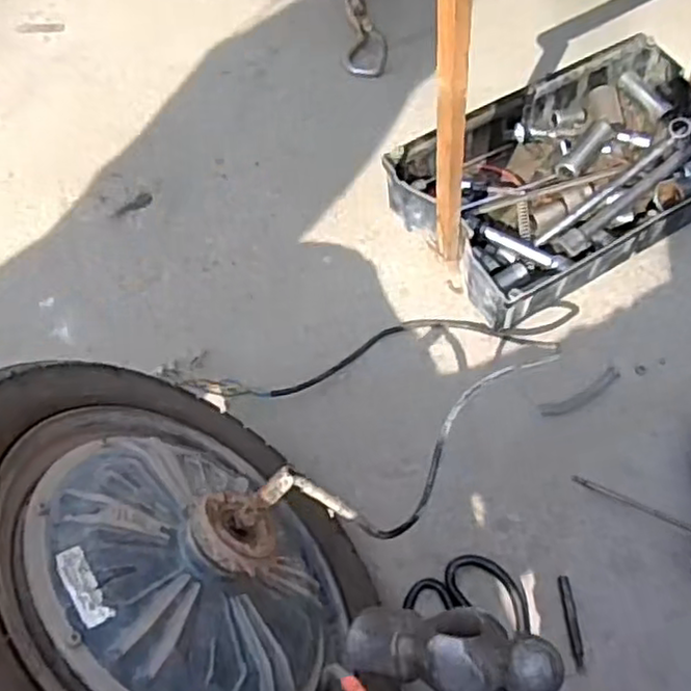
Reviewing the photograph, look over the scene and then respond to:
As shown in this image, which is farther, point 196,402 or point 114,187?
point 114,187

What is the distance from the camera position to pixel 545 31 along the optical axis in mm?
881

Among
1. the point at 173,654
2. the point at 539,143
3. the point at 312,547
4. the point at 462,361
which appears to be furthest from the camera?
the point at 539,143

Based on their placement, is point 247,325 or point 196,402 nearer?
point 196,402

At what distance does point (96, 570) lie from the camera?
0.40 m

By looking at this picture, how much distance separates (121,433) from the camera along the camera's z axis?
1.720ft

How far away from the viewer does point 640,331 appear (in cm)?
70.1

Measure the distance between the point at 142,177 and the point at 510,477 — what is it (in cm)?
51.8

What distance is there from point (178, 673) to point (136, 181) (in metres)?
0.57

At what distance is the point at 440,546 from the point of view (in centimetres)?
62.6

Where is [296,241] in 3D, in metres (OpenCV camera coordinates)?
(-0.052, -0.114, 0.785)

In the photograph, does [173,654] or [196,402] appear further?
[196,402]

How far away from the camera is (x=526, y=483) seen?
2.127ft

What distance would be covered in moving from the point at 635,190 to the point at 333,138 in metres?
0.35

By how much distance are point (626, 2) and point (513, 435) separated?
608 millimetres

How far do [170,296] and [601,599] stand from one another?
19.63 inches

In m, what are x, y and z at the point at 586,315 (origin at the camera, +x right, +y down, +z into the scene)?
(0.247, -0.031, 0.713)

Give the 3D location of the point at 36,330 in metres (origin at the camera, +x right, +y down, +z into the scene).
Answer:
(-0.303, -0.016, 0.746)

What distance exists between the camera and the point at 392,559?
0.62 m

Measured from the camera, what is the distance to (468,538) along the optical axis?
0.63m

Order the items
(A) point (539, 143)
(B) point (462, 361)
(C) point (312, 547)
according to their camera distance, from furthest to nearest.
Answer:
(A) point (539, 143) → (B) point (462, 361) → (C) point (312, 547)

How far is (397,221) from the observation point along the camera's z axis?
77.5cm

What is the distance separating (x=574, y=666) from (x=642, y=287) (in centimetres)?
37.2
